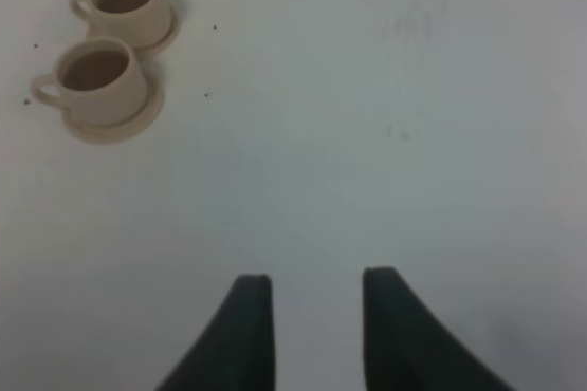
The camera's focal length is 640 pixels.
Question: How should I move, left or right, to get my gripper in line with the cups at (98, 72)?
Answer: Left.

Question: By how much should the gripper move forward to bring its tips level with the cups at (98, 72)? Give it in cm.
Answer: 34.8 cm.

